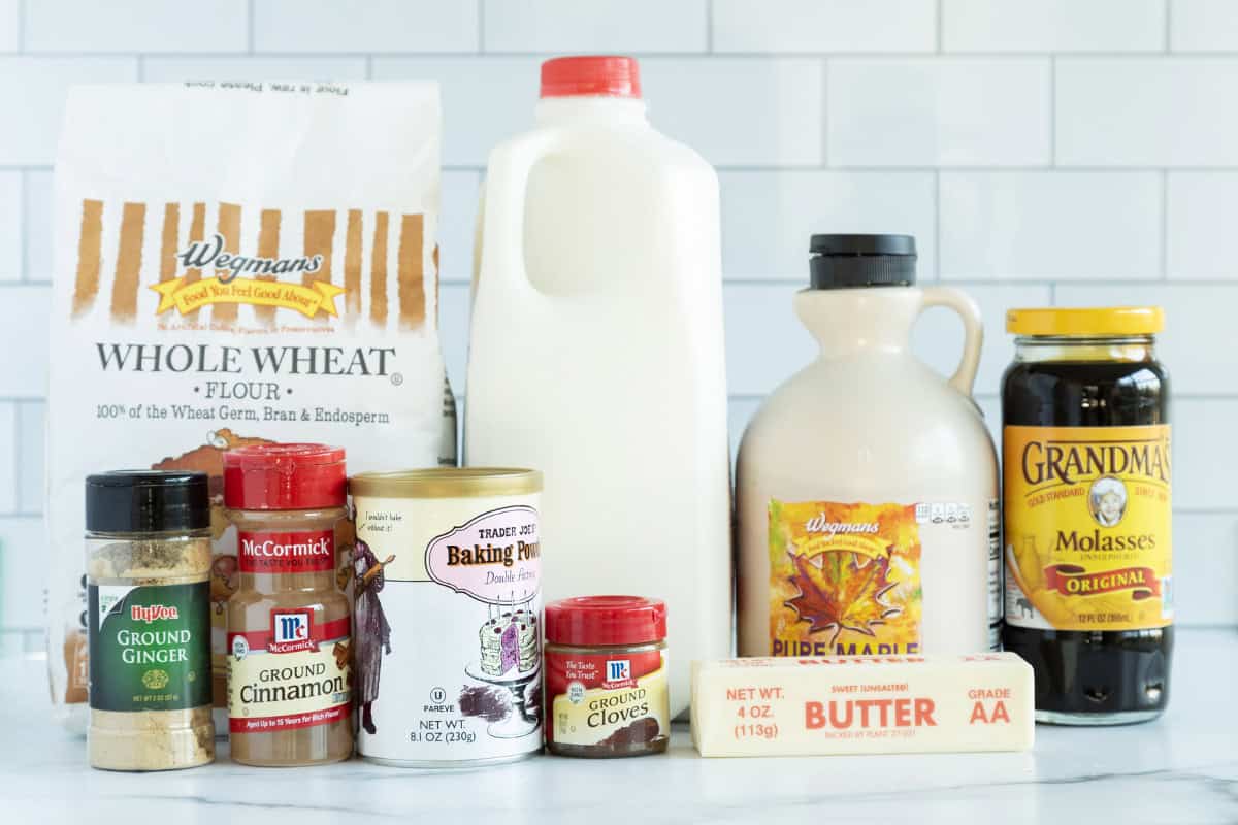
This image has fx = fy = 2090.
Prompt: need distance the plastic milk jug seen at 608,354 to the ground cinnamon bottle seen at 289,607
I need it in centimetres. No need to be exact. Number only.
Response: 15

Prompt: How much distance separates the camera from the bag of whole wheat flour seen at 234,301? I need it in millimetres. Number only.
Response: 804

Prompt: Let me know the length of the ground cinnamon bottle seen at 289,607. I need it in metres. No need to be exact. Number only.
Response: 0.11

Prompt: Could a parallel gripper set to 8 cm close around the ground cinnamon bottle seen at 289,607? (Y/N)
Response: Y

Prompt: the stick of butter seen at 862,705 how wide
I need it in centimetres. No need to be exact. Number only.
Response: 3

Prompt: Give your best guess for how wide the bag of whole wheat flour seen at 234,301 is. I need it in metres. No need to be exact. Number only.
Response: 0.17

